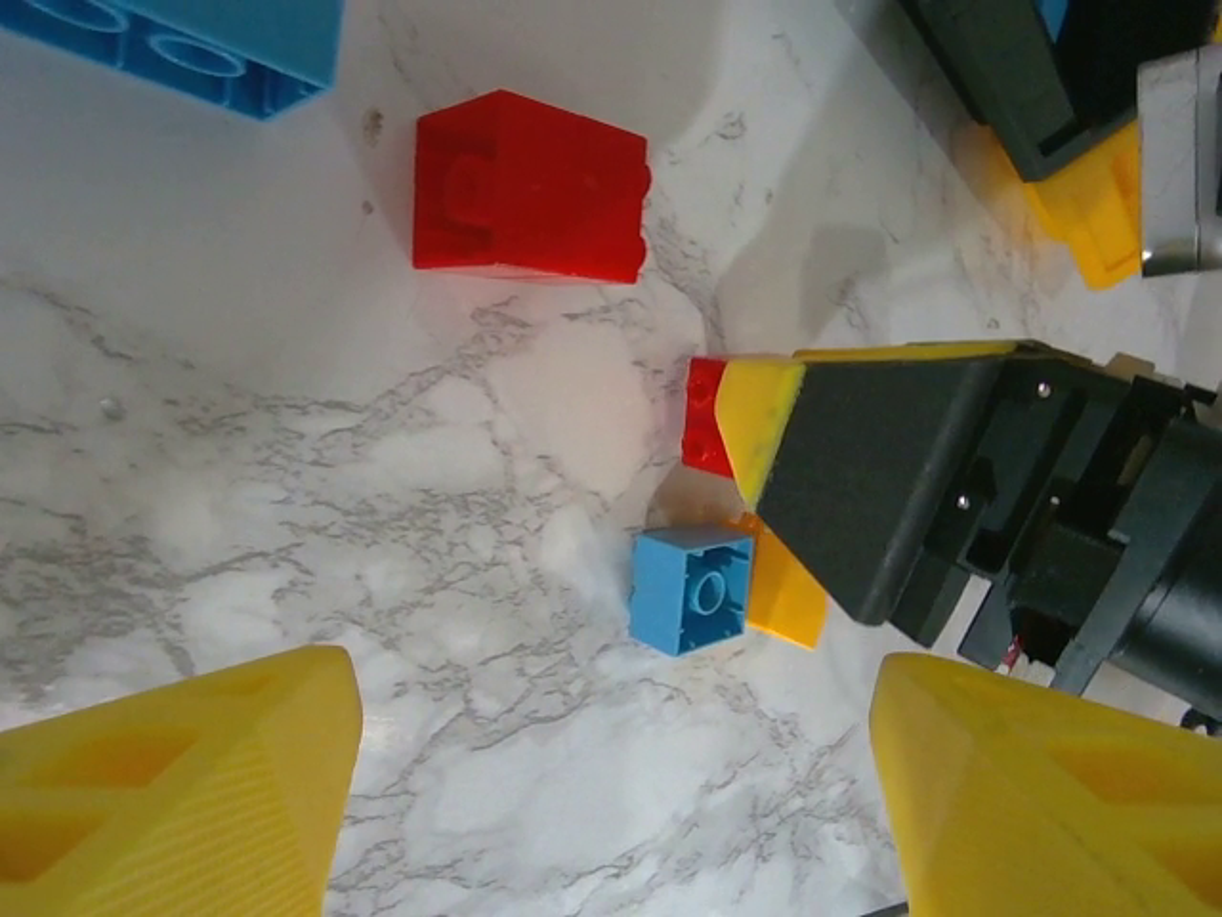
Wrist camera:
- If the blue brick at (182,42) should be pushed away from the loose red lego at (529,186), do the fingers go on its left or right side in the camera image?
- right
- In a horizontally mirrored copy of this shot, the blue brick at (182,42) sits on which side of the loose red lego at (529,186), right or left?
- right
